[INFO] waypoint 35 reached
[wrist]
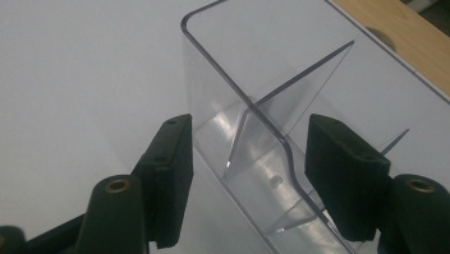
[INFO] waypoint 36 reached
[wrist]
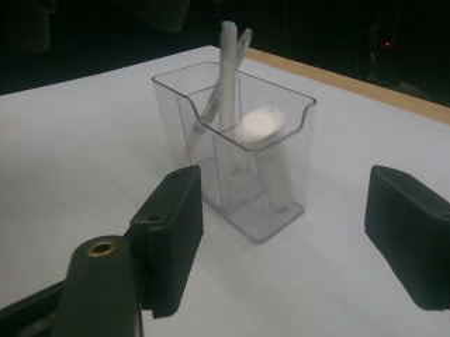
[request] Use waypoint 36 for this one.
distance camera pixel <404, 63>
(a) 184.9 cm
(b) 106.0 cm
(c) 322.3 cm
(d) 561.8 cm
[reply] a
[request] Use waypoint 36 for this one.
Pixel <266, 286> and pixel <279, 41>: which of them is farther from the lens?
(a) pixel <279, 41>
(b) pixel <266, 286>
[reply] a
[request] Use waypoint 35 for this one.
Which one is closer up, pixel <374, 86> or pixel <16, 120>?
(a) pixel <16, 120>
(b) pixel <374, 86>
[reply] a
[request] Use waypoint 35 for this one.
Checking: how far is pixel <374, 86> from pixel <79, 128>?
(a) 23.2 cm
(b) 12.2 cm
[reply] a
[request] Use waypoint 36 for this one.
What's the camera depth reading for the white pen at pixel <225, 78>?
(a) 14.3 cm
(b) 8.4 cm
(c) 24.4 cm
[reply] c
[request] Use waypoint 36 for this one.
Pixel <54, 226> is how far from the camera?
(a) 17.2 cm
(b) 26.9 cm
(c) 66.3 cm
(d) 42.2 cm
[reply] b
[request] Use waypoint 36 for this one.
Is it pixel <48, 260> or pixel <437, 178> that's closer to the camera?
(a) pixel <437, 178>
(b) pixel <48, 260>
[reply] b
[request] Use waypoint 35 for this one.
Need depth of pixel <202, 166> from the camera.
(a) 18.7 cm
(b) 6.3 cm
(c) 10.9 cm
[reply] a
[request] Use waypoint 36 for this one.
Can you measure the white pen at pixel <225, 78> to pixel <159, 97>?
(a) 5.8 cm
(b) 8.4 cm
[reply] a
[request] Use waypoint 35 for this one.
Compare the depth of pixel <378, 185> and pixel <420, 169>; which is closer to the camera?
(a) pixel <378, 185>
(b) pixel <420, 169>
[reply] a
